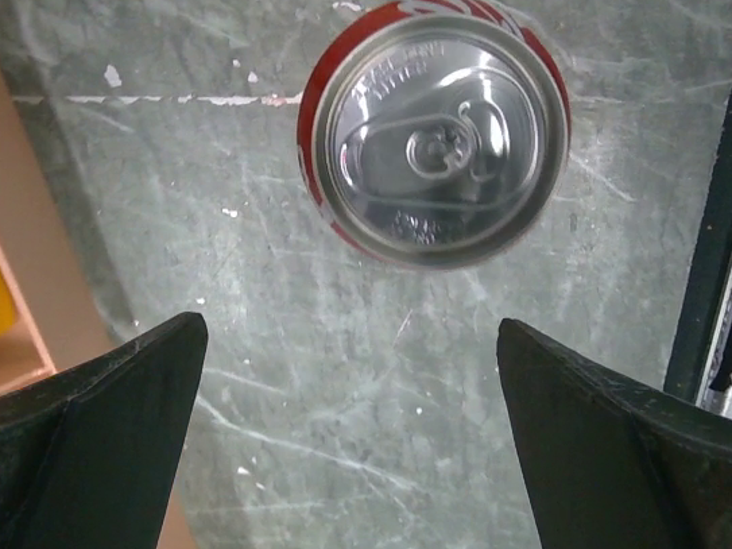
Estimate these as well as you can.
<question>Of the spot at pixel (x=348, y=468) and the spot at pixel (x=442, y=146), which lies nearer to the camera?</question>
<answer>the spot at pixel (x=442, y=146)</answer>
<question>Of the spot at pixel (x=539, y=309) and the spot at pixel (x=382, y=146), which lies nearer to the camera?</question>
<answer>the spot at pixel (x=382, y=146)</answer>
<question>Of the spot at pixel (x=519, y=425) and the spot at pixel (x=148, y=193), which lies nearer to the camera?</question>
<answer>the spot at pixel (x=519, y=425)</answer>
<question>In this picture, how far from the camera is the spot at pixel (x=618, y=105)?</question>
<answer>~21 centimetres</answer>
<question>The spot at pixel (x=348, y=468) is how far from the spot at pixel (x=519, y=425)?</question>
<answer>~17 centimetres</answer>
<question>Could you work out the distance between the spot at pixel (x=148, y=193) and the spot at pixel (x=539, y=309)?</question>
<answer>~19 centimetres</answer>
